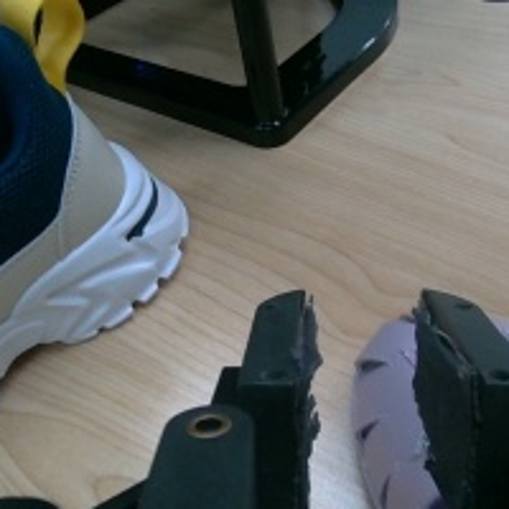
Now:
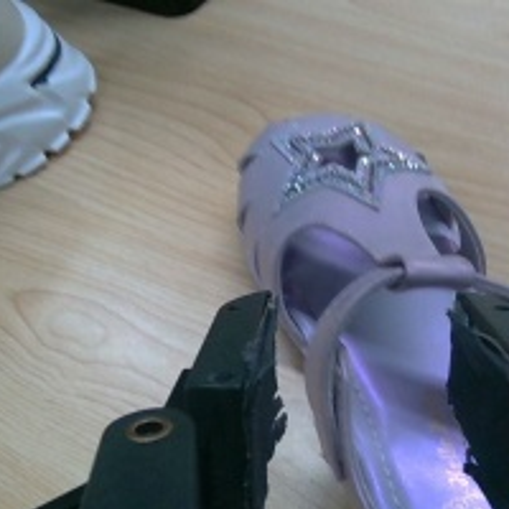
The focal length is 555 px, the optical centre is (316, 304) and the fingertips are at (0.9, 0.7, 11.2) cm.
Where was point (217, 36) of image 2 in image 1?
[312, 173]
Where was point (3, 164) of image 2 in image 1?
[90, 318]
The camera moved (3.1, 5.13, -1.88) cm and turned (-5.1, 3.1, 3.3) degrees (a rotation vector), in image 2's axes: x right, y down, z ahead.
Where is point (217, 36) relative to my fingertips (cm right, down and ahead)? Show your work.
Same point in image 1: (312, 173)
Lens distortion: small
With the camera's turn undone = (312, 173) rotated by (5.1, -3.1, -3.3) degrees = (272, 121)
Parallax in y = 121 - 36 = 85 px
Pixels from centre = 121 - 304 = -183 px
Depth = (focal length * move down - pixels from centre * move ahead) / parallax = (555 * 5.13 - (-183) * (-1.88)) / 85 = (2847.15 - 344.04) / 85 = 2503.11 / 85 = 29.4 cm
Right of the camera = (x - centre x) * depth / focal length = (217 - 316) * 29.4 / 555 = -5.2 cm
Down from the camera = (y - centre y) * depth / focal length = (36 - 304) * 29.4 / 555 = -14.2 cm
From the fingertips = (right, down, depth) - fingertips = (-5.2, -14.2, 29.4) - (0.9, 0.7, 11.2) = (-6.1, -14.9, 18.2) cm
Between the fingers? no
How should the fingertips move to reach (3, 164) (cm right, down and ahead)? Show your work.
Same point in image 1: (90, 318)
Lens distortion: small
With the camera's turn undone = (90, 318) rotated by (5.1, -3.1, -3.3) degrees = (54, 283)
Parallax in y = 283 - 164 = 119 px
Pixels from centre = 283 - 304 = -21 px
Depth = (focal length * move down - pixels from centre * move ahead) / parallax = (555 * 5.13 - (-21) * (-1.88)) / 119 = (2847.15 - 39.48) / 119 = 2807.67 / 119 = 23.6 cm
Right of the camera = (x - centre x) * depth / focal length = (3 - 316) * 23.6 / 555 = -13.3 cm
Down from the camera = (y - centre y) * depth / focal length = (164 - 304) * 23.6 / 555 = -6.0 cm
From the fingertips = (right, down, depth) - fingertips = (-13.3, -6.0, 23.6) - (0.9, 0.7, 11.2) = (-14.2, -6.7, 12.4) cm
Between the fingers? no
